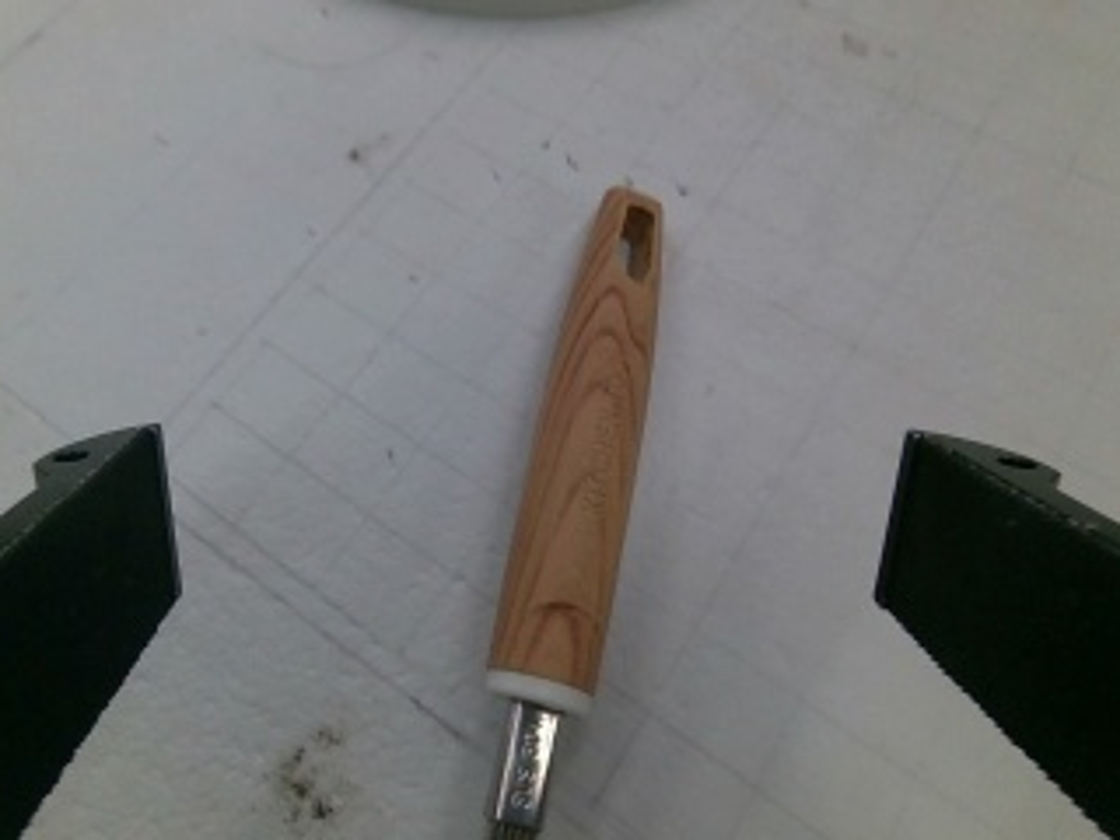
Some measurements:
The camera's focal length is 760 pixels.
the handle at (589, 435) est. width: 2.0 cm
